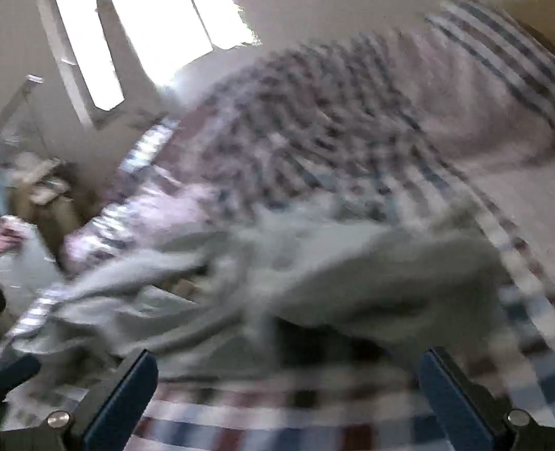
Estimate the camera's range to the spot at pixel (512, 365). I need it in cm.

17.5 cm.

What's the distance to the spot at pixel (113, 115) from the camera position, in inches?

55.5 in.

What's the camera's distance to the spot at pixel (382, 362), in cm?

24.0 cm.

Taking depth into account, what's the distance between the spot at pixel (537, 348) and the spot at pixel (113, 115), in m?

1.751 m.

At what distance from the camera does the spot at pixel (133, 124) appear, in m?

1.216 m.

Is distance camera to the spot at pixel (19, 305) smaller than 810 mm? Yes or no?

No.

